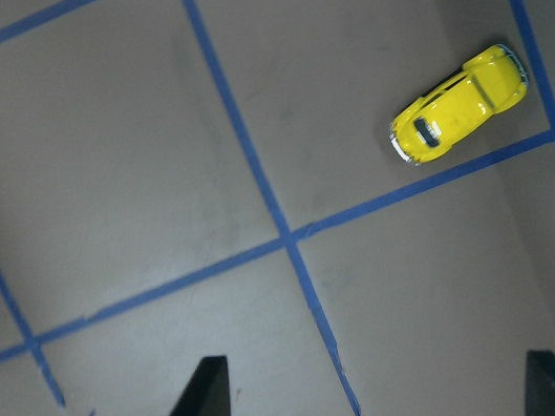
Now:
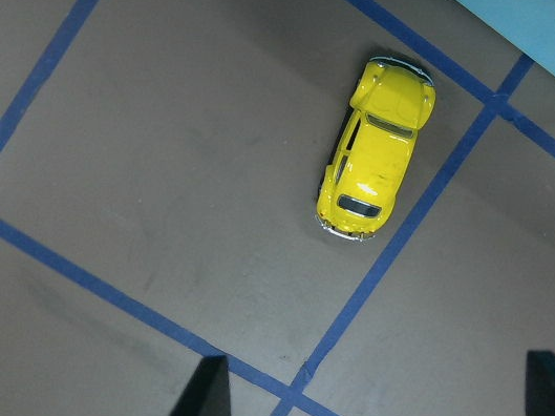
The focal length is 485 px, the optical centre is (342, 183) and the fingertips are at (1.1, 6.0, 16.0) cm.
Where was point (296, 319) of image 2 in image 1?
[327, 189]
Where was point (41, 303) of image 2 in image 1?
[176, 60]
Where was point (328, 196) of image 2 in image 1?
[409, 115]
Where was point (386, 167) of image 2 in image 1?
[463, 116]
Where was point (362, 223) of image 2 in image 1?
[419, 148]
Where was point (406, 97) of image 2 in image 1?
[505, 82]
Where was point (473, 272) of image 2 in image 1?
[465, 239]
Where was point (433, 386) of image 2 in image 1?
[384, 303]
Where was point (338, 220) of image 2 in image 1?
[403, 136]
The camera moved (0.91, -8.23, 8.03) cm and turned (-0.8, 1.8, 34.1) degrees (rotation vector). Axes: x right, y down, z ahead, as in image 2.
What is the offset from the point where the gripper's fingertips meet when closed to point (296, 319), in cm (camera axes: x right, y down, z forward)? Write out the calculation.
Match in image 1: (327, 189)
Lens distortion: small
Corrected for the turn = (327, 189) rotated by (0.8, -1.8, -34.1) degrees = (317, 194)
Shift in y = 194 - 319 = -125 px
Pixels from centre = 194 - 183 = 11 px
Depth = (focal length * move down - pixels from centre * move ahead) / shift = (485 * (-8.23) - 11 * 8.03) / (-125) = (-3991.55 - 88.33) / (-125) = -4079.88 / (-125) = 32.6 cm
Right of the camera = (x - centre x) * depth / focal length = (296 - 342) * 32.6 / 485 = -3.1 cm
Down from the camera = (y - centre y) * depth / focal length = (319 - 183) * 32.6 / 485 = 9.1 cm
From the fingertips = (right, down, depth) - fingertips = (-3.1, 9.1, 32.6) - (1.1, 6.0, 16.0) = (-4.2, 3.1, 16.6) cm
Between the fingers? no
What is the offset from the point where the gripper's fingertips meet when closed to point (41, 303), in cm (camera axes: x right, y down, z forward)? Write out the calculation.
Match in image 1: (176, 60)
Lens distortion: small
Corrected for the turn = (176, 60) rotated by (0.8, -1.8, -34.1) degrees = (116, 172)
Shift in y = 172 - 303 = -131 px
Pixels from centre = 172 - 183 = -11 px
Depth = (focal length * move down - pixels from centre * move ahead) / shift = (485 * (-8.23) - (-11) * 8.03) / (-131) = (-3991.55 - (-88.33)) / (-131) = -3903.22 / (-131) = 29.8 cm
Right of the camera = (x - centre x) * depth / focal length = (41 - 342) * 29.8 / 485 = -18.5 cm
Down from the camera = (y - centre y) * depth / focal length = (303 - 183) * 29.8 / 485 = 7.4 cm
From the fingertips = (right, down, depth) - fingertips = (-18.5, 7.4, 29.8) - (1.1, 6.0, 16.0) = (-19.6, 1.4, 13.8) cm
Between the fingers? no
